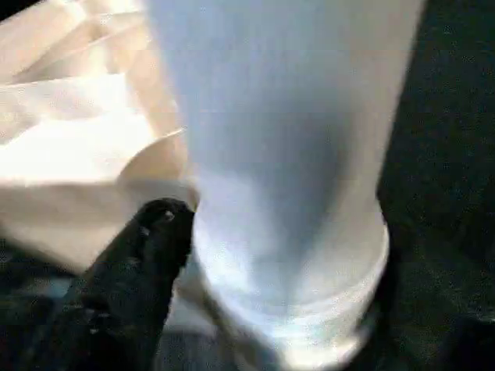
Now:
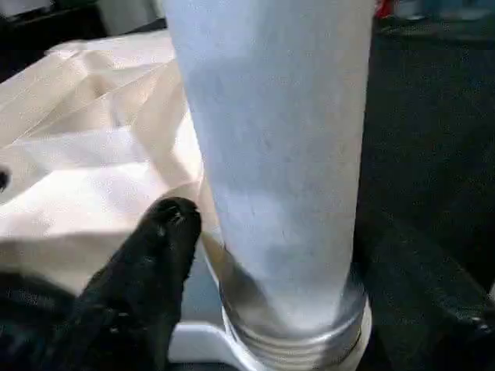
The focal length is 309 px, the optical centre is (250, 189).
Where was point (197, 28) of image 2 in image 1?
moved
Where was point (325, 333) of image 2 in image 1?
moved
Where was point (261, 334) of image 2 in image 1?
moved
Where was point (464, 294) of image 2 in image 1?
on the gripper
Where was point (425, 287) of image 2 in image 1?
on the gripper
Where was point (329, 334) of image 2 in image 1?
moved
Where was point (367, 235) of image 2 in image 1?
on the gripper
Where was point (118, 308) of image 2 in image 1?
on the gripper
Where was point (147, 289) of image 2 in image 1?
on the gripper
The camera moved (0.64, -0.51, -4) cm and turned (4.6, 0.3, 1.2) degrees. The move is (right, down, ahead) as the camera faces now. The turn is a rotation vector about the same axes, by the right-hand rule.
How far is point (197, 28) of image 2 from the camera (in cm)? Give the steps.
In image 1: it moved, so can't triangulate
Depth by eye ≈ 4.9 cm
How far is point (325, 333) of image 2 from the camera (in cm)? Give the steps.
In image 1: it moved, so can't triangulate
Depth by eye ≈ 7.7 cm
